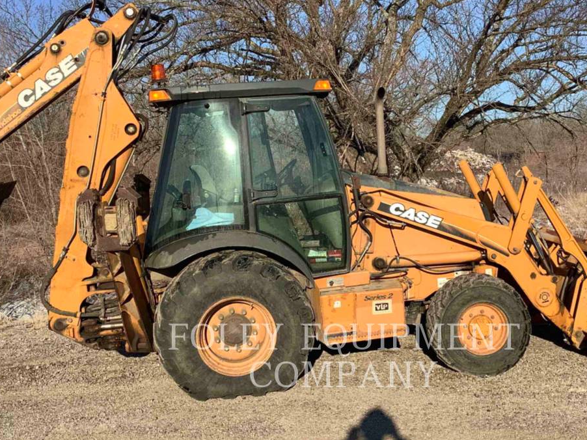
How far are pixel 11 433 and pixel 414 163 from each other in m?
7.73

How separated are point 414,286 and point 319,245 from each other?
88 cm

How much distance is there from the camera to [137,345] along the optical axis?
447 centimetres

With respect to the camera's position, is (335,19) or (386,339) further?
(335,19)

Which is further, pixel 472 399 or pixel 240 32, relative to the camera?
pixel 240 32

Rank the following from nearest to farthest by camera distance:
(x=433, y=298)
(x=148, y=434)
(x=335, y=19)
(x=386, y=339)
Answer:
(x=148, y=434) < (x=433, y=298) < (x=386, y=339) < (x=335, y=19)

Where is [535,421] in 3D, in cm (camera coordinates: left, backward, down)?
(-148, -390, 122)

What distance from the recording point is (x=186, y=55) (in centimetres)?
987

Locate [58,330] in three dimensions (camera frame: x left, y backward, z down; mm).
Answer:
(1570, -4405, 735)

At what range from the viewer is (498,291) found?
14.9 ft

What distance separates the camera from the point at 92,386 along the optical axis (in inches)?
185

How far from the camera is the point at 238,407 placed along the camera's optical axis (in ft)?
13.9

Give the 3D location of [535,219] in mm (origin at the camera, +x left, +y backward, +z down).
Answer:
(-4468, -11548, -18)

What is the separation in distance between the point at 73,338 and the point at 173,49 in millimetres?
6537

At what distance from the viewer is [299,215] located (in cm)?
442

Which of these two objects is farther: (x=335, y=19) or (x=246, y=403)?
(x=335, y=19)

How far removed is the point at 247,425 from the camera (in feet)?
13.1

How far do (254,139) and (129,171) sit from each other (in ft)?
18.3

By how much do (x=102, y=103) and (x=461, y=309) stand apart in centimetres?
287

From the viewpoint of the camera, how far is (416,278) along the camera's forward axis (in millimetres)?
4870

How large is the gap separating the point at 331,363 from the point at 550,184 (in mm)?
9995

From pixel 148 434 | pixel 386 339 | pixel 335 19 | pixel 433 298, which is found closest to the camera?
pixel 148 434

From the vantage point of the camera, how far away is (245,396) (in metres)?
4.36
